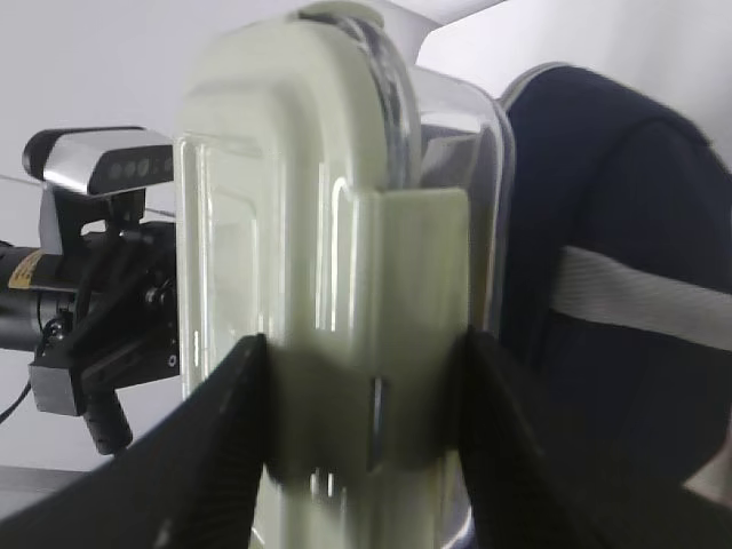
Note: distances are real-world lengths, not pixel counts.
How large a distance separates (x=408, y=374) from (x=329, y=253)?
2.5 centimetres

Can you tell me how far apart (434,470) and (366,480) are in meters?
0.012

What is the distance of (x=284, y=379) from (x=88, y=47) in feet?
2.551

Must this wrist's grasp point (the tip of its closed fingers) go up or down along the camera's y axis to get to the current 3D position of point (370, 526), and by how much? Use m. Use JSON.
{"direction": "down", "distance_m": 0.024}

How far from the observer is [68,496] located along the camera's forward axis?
66 mm

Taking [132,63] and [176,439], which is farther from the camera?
[132,63]

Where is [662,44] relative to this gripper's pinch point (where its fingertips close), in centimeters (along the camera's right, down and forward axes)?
(24.0, -19.6, 33.9)

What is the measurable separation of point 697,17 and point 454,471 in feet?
1.510

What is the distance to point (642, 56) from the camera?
47.6 cm

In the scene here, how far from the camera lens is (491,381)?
0.094 meters

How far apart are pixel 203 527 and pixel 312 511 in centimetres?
4.5

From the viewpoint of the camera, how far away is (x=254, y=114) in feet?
0.355

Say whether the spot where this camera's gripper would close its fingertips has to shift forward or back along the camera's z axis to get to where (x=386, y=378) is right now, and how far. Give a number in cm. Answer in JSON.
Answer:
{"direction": "back", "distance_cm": 2.7}

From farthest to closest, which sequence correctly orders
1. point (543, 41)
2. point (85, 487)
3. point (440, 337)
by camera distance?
point (543, 41), point (440, 337), point (85, 487)

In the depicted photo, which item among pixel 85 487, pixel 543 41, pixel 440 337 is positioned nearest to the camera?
pixel 85 487

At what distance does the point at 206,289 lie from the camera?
14.2cm

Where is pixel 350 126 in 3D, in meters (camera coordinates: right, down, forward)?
(-0.003, -0.021, 0.091)

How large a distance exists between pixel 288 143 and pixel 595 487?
0.071m

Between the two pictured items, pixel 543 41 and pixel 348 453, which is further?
pixel 543 41

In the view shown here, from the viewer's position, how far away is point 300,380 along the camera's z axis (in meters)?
0.103

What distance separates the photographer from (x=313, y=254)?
9.9 cm

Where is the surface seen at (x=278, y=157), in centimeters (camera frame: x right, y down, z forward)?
(-1.6, -1.7, 10.1)

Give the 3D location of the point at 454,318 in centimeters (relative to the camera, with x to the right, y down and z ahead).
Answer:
(1.5, 1.1, 9.9)

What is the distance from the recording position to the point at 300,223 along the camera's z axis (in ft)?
0.330

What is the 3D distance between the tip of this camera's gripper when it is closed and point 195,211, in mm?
60

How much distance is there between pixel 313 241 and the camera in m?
0.099
